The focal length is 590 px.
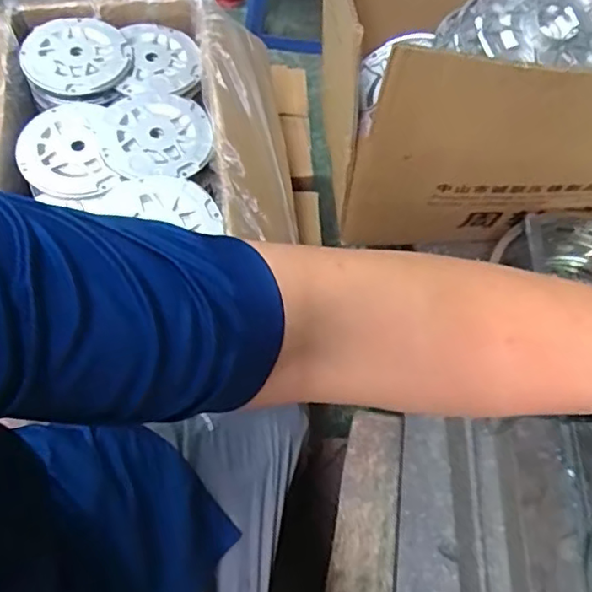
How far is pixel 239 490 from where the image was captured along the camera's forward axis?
63.6 cm

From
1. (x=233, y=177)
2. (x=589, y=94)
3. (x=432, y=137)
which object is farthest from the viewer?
(x=233, y=177)

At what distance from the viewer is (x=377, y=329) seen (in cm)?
28.8

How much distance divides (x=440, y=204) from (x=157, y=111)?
356 millimetres

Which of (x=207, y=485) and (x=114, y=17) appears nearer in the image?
(x=207, y=485)

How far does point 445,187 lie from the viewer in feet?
2.176

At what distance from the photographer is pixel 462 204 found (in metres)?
0.691

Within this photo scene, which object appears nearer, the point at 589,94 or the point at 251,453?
the point at 589,94

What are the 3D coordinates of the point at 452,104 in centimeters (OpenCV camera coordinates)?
(14.5, -18.0, 55.5)

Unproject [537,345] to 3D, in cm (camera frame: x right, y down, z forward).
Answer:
(11.4, 2.3, 29.3)

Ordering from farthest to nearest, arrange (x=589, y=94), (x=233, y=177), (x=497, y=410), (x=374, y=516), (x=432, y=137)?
(x=374, y=516), (x=233, y=177), (x=432, y=137), (x=589, y=94), (x=497, y=410)

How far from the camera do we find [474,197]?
677 mm

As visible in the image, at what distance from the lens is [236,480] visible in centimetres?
63.7

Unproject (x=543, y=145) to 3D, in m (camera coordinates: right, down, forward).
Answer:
(0.252, -0.155, 0.619)

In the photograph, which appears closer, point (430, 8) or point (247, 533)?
point (247, 533)

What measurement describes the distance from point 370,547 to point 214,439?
1.511 ft

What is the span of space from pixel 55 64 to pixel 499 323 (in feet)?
2.171

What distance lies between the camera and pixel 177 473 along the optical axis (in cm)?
57.5

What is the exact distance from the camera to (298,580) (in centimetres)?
116.9

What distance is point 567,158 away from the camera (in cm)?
63.9

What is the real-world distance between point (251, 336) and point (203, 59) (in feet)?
1.940

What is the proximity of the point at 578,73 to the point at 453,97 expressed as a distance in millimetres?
101

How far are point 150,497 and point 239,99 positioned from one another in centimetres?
46.6
